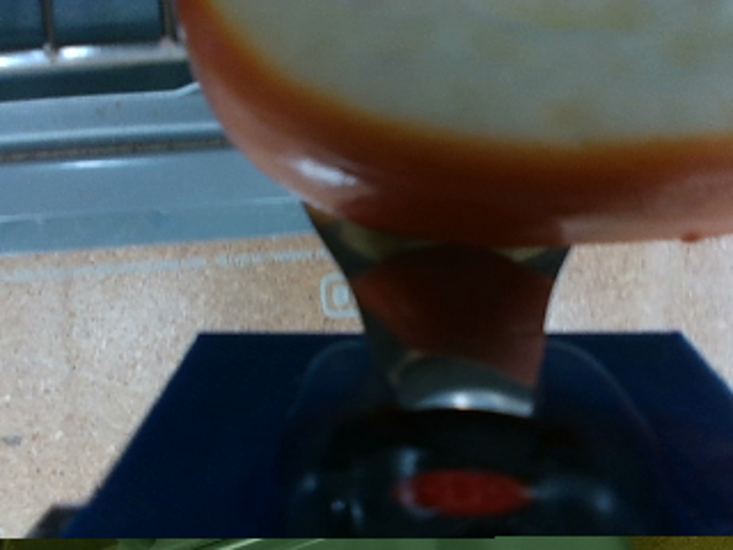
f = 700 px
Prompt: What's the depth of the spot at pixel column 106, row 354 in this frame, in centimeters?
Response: Roughly 24.1 cm from the viewpoint.

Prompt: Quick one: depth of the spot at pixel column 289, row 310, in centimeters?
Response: I'd estimate 24.2 cm.

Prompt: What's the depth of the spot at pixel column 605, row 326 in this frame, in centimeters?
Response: Maybe 24.5 cm.

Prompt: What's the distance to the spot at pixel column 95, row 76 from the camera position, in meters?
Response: That's 0.145 m.

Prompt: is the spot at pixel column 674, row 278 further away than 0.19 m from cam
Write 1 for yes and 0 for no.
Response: 1

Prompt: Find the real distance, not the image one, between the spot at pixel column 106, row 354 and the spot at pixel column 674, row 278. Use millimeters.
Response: About 198 mm, straight-line.

